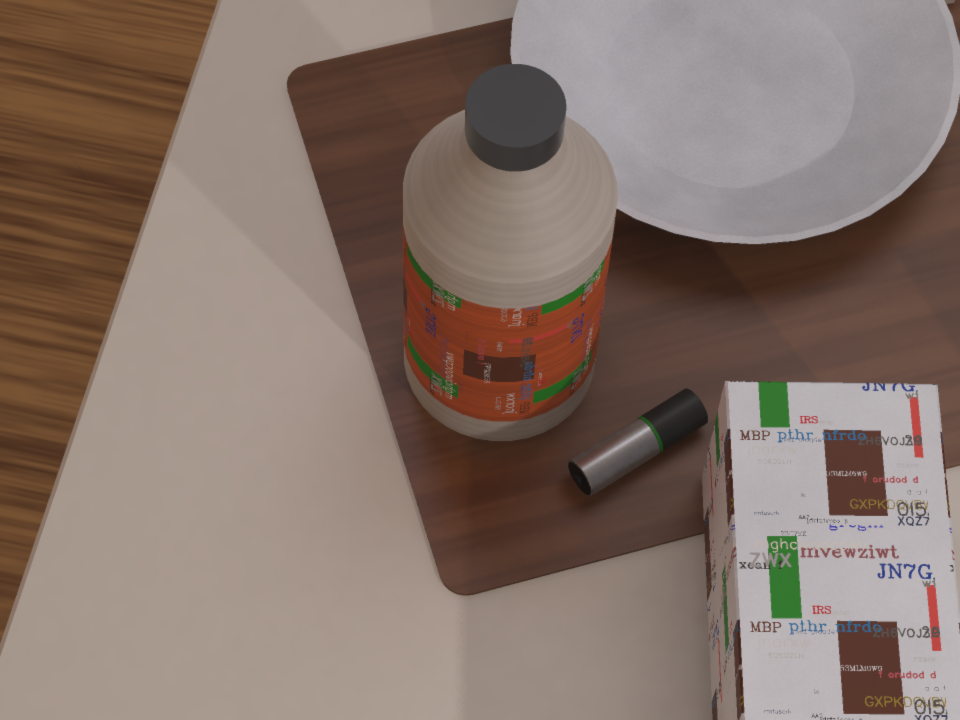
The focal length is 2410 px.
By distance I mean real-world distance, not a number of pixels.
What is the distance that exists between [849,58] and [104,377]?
30.4cm

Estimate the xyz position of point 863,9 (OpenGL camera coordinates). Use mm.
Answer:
(145, 133, -914)

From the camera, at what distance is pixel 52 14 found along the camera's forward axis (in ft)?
5.593

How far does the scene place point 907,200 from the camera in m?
0.886

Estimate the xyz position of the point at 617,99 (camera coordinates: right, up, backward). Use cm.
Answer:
(5.1, 9.7, -89.9)

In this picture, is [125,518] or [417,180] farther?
[125,518]

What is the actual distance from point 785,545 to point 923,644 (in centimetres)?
5.1

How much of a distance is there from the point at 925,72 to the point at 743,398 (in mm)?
192

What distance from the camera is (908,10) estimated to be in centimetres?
90.5

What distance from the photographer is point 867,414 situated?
76.2cm

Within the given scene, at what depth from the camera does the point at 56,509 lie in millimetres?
820

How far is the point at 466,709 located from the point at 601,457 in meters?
0.097

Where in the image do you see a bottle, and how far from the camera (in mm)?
(505, 258), 736 mm

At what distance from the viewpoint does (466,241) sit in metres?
0.737

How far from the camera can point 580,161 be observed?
29.10 inches

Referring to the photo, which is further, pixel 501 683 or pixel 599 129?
pixel 599 129

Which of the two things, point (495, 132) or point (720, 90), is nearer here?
point (495, 132)

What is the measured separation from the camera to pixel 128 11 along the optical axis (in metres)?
1.708
